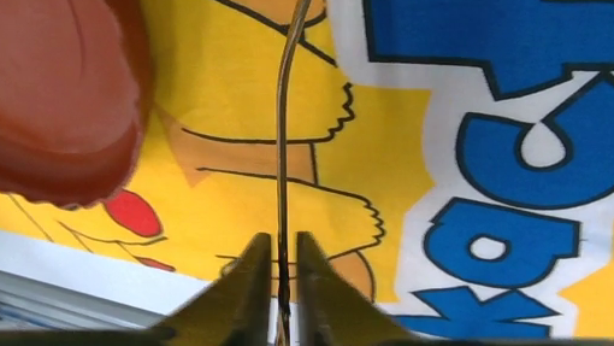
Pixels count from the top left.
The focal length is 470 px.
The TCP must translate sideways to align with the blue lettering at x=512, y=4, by 1.9 inches right.
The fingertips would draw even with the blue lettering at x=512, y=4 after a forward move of 0.4 inches.
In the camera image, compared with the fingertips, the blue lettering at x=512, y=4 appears higher.
